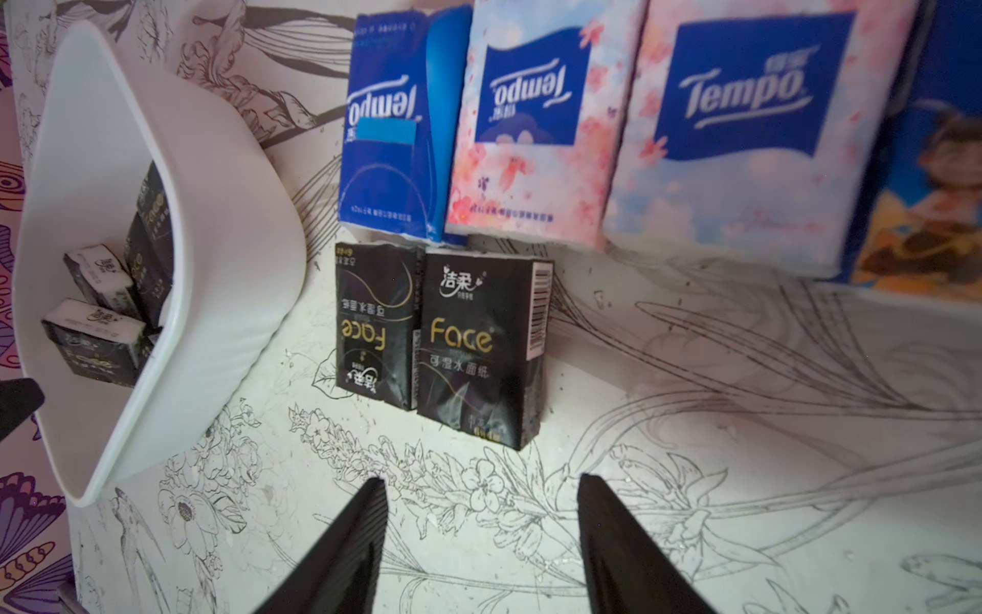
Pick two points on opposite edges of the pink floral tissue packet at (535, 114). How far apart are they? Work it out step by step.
Actual size ≈ 5.1 cm
Edges: (461, 105), (621, 126)
Size in pixels = √((621 − 461)² + (126 − 105)²) = 161 px
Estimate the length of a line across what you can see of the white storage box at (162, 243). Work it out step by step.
Actual size ≈ 21.2 cm
Edges: (112, 481), (196, 86)
Size in pixels = √((196 − 112)² + (481 − 86)²) = 404 px
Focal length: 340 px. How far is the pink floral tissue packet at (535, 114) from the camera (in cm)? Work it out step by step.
Distance = focal length × actual size / size in pixels = 340 × 5.1 / 161 = 10.8 cm
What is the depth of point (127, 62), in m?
0.148
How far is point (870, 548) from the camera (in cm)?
9.6
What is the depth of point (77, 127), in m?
0.203
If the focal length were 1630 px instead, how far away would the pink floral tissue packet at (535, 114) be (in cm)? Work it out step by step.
Distance = focal length × actual size / size in pixels = 1630 × 5.1 / 161 = 51.6 cm
